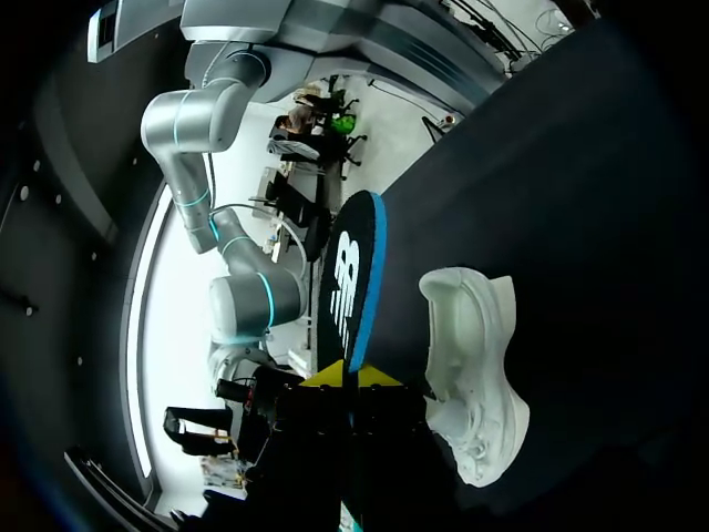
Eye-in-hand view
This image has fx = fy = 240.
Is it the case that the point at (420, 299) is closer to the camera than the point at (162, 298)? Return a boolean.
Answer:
True
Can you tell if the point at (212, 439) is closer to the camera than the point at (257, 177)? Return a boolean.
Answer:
True
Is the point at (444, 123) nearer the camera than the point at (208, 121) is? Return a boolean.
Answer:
False
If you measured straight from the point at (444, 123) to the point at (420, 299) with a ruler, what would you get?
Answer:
They're about 35.7 inches apart.
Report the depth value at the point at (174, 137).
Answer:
Depth: 9.7 inches.
